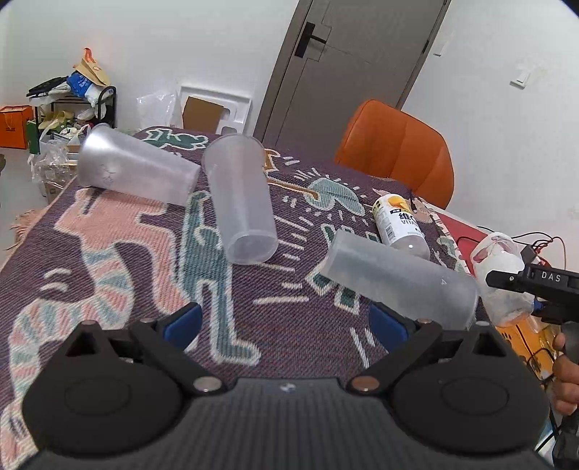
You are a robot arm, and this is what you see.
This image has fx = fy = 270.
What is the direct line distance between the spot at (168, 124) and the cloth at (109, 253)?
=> They're about 137.6 cm apart.
